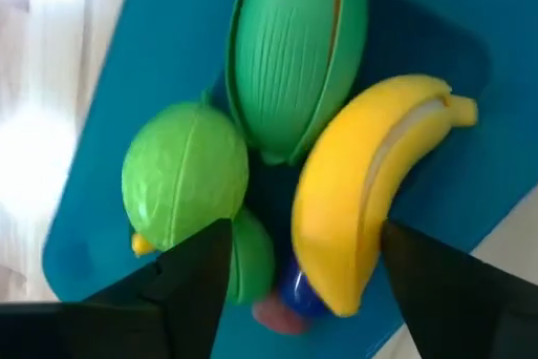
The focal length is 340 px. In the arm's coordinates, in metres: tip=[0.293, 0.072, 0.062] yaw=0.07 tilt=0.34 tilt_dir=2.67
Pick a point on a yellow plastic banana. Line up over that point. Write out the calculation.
Yellow plastic banana: pixel (359, 192)
Going straight down, the gripper lands at: (308, 233)
Gap right in the image ≈ 0.015 m
Gap up in the image ≈ 0.015 m
Image right, in the arm's axes = (cos(yaw), sin(yaw)) = (cos(0.07), sin(0.07)) = (0.998, 0.070)
Image up, in the arm's axes = (-sin(yaw), cos(yaw)) = (-0.070, 0.998)
Move = gap right × image right + gap up × image up = 0.015 × (0.998, 0.070) + 0.015 × (-0.070, 0.998) = (0.014, 0.016) m
Target = tip + move = (0.293, 0.072) + (0.014, 0.016) = (0.307, 0.088) m
Length of the move = √(0.014² + 0.016²) = 0.021 m
Lined up before moving (within 0.02 m)? 0.021 ≥ 0.02, so no
